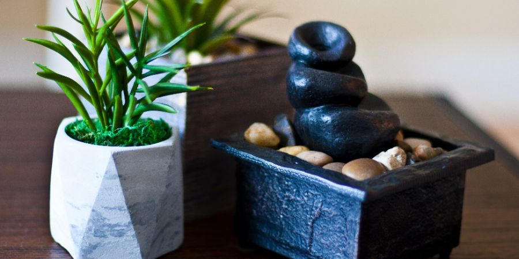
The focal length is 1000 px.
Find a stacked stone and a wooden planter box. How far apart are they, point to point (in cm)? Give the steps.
Stacked stone: at (335, 95), depth: about 74.9 cm
Wooden planter box: at (226, 115), depth: about 86.8 cm
Offset in the image plane: about 8.6 cm
Depth offset = 86.8 - 74.9 = 11.9 cm
Total distance = sqrt(offset in the image plane^2 + depth offset^2) = sqrt(8.6^2 + 11.9^2) = 14.7 cm
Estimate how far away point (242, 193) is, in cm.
78.4
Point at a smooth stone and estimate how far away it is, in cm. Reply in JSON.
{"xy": [346, 130], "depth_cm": 74.1}
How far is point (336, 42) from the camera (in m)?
0.771
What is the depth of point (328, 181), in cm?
69.5
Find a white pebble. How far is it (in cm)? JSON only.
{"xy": [392, 158], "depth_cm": 73.3}
